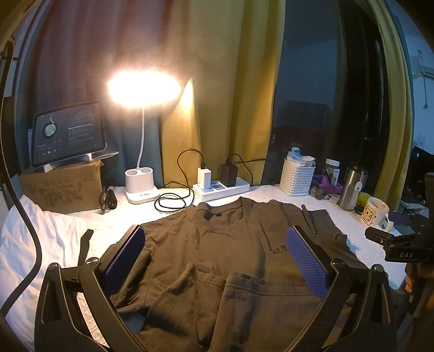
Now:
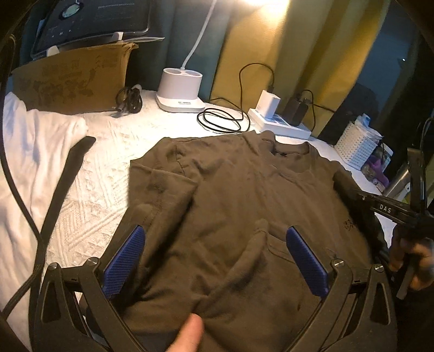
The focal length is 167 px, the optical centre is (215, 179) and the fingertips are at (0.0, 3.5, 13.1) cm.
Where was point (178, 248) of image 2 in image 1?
[143, 283]
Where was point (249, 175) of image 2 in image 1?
[187, 237]
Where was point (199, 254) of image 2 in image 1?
[156, 283]
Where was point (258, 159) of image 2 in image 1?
[193, 226]
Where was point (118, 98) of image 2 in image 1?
[100, 200]
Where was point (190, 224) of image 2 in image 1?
[149, 271]
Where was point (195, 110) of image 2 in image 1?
[152, 198]
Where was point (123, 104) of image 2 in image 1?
[104, 204]
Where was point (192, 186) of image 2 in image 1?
[148, 251]
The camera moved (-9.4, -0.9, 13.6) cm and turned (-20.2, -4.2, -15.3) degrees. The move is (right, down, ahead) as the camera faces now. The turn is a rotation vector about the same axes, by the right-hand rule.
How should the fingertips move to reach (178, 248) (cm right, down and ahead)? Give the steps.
In image 1: (143, 283)
Lens distortion: too large to triangulate
Estimated depth: about 12.6 cm
Right of the camera: about -3.1 cm
Down from the camera: about 5.7 cm
From the fingertips = (right, down, depth) - fingertips = (-3.1, 5.7, 12.6) - (0.0, 3.5, 13.1) = (-3.1, 2.2, -0.5) cm
If I closed now, would that point be between the fingertips? no
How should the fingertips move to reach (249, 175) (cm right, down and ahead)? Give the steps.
In image 1: (187, 237)
Lens distortion: too large to triangulate
Estimated depth: about 21.8 cm
Right of the camera = (x - centre x) * depth / focal length = (249 - 215) * 21.8 / 167 = 4.4 cm
Down from the camera = (y - centre y) * depth / focal length = (175 - 179) * 21.8 / 167 = -0.5 cm
From the fingertips = (right, down, depth) - fingertips = (4.4, -0.5, 21.8) - (0.0, 3.5, 13.1) = (4.4, -4.0, 8.7) cm
If I closed now, would that point be between the fingertips? no
